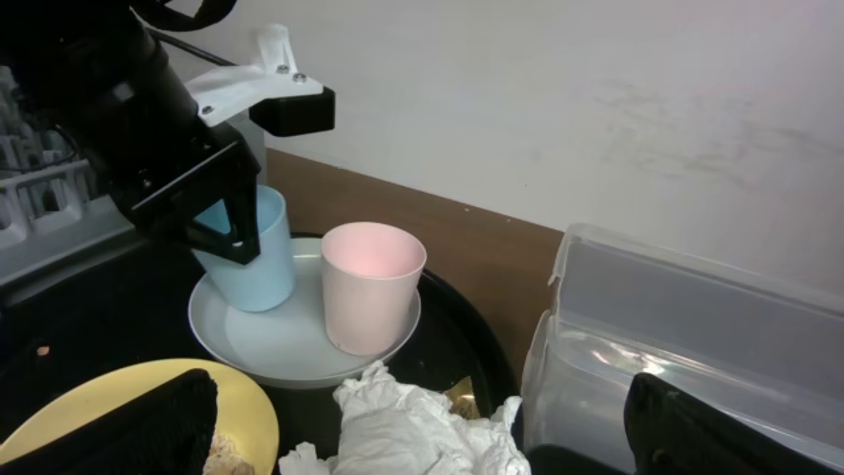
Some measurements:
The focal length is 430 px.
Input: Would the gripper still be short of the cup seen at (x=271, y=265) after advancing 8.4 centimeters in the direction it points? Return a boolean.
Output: True
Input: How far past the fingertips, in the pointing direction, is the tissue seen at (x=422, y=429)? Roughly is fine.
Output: 10 centimeters.
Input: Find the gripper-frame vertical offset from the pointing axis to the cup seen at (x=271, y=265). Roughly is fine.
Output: Down by 8 centimeters.
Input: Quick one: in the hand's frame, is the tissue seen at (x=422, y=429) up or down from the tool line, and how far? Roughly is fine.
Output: Down by 13 centimeters.
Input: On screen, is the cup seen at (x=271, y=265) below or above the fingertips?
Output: Above.
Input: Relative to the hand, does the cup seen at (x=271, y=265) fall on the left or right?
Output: Left.
